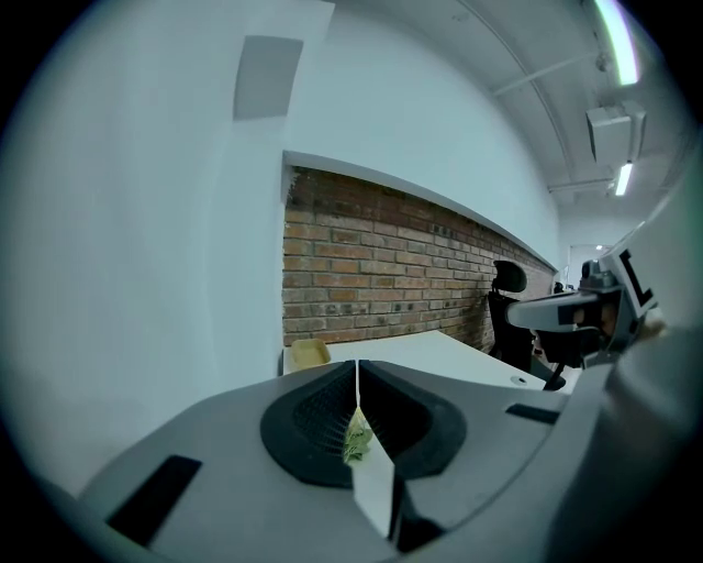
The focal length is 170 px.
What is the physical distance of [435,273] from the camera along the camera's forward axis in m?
0.83

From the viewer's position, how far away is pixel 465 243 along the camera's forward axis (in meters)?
0.90

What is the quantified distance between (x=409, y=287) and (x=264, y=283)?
62.8 cm

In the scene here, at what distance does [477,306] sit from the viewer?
1024 mm

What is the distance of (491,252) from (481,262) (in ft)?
0.58

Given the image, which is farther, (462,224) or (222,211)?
(462,224)

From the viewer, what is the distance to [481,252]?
983mm

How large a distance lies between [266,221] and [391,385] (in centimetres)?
41.3

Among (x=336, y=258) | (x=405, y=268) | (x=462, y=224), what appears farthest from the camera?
(x=462, y=224)

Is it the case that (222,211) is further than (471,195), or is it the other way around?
(471,195)

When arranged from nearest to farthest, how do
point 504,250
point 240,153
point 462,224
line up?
point 240,153, point 462,224, point 504,250

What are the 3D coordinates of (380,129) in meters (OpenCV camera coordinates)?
(0.099, -0.539, 0.464)

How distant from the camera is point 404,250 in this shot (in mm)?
742

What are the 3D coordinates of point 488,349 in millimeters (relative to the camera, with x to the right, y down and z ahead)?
(1242, 626, 1211)

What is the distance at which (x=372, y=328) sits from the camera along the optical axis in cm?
72.6

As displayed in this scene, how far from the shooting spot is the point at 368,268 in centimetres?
68.6

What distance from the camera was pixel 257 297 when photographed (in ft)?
1.22

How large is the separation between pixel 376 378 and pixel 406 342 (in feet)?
2.39

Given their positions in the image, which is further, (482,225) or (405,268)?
(482,225)

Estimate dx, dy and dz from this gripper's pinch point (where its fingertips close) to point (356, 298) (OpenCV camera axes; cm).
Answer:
(0.7, 2.0, 57.1)

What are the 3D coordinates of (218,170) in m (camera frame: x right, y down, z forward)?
(-0.323, -0.264, 0.289)

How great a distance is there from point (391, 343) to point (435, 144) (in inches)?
35.82

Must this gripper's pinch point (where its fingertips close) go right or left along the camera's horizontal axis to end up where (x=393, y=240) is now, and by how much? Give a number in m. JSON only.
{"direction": "right", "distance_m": 0.174}

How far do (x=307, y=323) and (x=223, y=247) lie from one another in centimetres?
40.1

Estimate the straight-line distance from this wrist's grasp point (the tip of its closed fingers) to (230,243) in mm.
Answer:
394

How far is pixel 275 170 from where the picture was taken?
0.37 m

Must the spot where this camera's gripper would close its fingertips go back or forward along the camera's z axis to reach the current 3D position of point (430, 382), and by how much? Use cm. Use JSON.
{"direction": "back", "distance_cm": 4.4}
